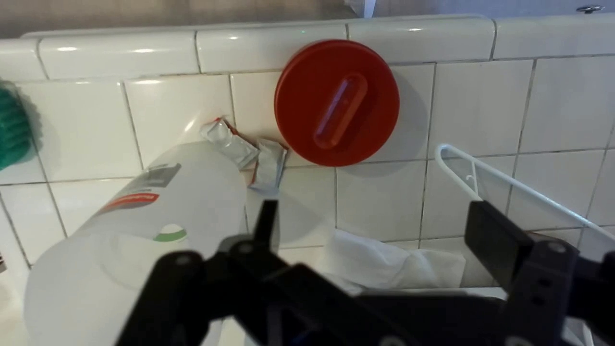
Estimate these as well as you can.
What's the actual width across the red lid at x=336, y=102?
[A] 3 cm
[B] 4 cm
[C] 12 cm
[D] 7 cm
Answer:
C
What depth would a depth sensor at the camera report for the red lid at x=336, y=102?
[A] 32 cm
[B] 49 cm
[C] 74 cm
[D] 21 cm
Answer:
A
